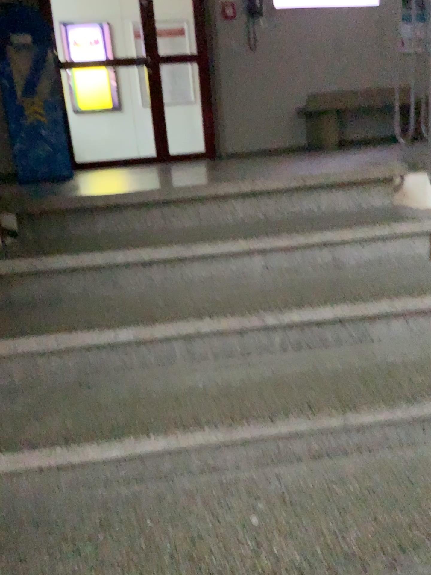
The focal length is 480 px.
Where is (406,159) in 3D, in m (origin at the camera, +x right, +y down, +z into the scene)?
(0.78, -0.50, 1.96)

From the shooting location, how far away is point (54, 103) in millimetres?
3219

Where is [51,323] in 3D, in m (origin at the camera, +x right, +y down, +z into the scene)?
(-0.51, 0.13, 1.51)

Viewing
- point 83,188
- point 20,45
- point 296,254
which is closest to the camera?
point 296,254

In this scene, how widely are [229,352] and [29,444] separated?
591mm

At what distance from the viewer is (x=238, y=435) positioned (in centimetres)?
117

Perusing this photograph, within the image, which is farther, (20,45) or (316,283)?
(20,45)

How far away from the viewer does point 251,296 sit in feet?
5.17

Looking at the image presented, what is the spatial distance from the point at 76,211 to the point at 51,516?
1210 mm

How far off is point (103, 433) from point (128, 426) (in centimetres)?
6

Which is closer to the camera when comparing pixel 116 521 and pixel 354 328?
pixel 116 521

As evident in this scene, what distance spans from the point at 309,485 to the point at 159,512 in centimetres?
36

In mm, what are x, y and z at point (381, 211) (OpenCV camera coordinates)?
(631, -264, 1818)

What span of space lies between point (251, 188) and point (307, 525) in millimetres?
1232

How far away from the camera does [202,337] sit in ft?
4.66

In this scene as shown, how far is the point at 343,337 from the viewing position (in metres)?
1.46

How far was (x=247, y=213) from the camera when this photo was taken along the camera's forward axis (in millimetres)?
1897

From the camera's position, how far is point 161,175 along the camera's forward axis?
2172mm

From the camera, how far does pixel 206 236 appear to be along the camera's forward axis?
5.87 feet

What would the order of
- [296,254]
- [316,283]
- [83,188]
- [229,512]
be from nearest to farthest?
[229,512] < [316,283] < [296,254] < [83,188]

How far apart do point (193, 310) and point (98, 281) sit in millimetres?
373

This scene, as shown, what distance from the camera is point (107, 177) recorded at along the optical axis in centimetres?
271

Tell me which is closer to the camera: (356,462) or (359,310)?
(356,462)
